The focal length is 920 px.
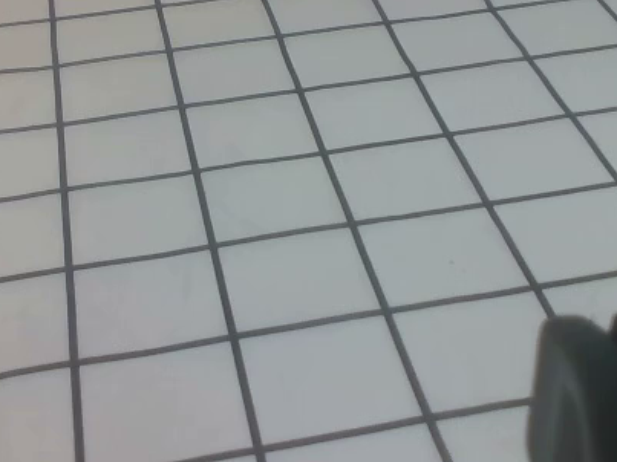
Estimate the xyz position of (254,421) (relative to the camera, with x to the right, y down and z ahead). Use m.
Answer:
(-0.016, 0.055, 0.270)

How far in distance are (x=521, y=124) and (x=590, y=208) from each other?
5.0cm

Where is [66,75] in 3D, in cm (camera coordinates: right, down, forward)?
(-10.2, -6.6, 38.5)

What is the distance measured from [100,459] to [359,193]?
0.137 m

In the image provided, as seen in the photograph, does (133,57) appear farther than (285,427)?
Yes

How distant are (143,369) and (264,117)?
0.426ft

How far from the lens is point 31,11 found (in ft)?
1.375

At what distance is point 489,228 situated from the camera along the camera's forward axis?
1.083 ft

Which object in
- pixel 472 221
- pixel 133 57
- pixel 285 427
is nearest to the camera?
pixel 285 427

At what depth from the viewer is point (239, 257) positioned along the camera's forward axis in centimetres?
31.5

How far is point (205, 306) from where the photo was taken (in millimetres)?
300

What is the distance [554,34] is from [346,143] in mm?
122

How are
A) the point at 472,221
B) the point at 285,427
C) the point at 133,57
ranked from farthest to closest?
the point at 133,57 → the point at 472,221 → the point at 285,427

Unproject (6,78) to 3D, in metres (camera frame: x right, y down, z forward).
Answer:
(-0.127, -0.064, 0.382)

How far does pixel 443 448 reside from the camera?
0.267 m

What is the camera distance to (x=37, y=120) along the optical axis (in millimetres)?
363

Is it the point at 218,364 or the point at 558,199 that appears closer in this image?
the point at 218,364

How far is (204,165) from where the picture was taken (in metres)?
0.348

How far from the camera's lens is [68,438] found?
0.864ft

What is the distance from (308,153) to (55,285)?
110 millimetres

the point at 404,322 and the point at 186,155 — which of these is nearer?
the point at 404,322

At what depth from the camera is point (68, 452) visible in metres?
0.260

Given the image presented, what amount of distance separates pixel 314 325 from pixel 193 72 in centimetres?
14.4
